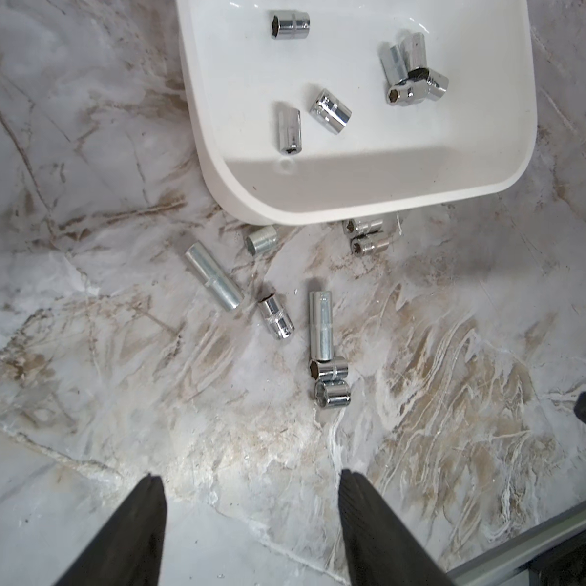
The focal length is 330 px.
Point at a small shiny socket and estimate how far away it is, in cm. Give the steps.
Location: (225, 289)
Edge pixels: (189, 247), (237, 306)
Size in pixels = √((237 - 189)² + (306 - 247)²) = 76 px
Real size ≈ 4.7 cm
Depth = focal length × real size / size in pixels = 330 × 4.7 / 76 = 20.4 cm
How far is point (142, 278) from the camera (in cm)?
21.3
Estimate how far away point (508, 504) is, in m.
0.33
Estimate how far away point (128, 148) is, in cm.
20.7
